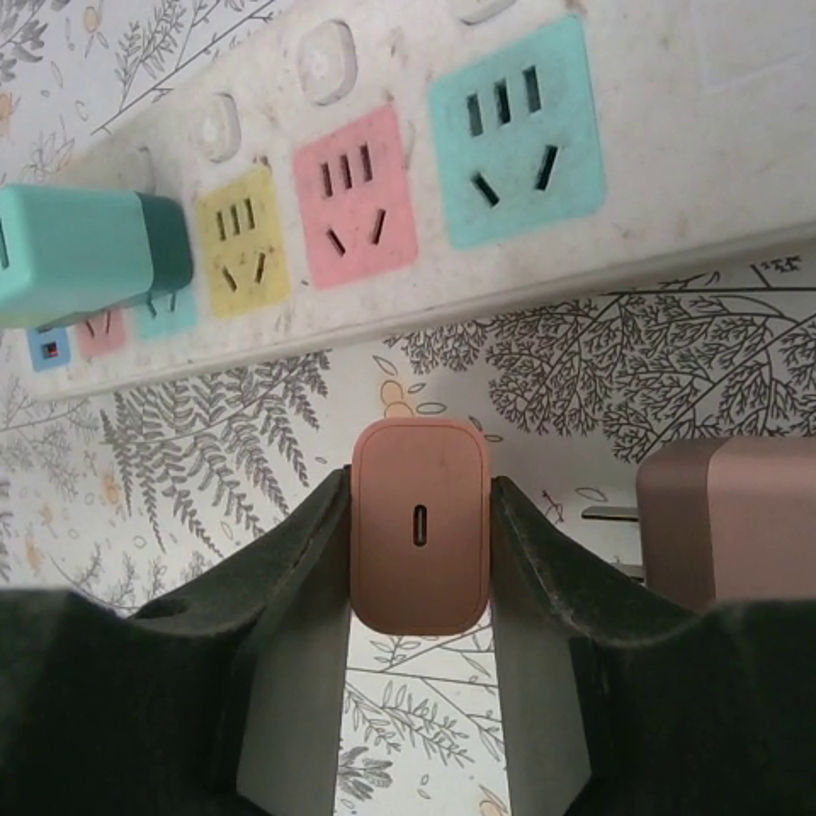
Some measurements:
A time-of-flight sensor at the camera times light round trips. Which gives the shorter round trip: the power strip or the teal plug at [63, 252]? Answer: The power strip
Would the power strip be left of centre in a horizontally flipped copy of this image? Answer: Yes
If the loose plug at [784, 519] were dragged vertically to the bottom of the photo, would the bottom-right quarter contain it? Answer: Yes
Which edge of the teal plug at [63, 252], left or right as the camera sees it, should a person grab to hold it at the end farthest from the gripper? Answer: Left
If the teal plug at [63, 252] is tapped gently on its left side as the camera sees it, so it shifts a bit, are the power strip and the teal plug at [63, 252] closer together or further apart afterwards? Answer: Closer together
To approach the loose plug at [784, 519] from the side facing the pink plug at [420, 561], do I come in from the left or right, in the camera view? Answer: Left
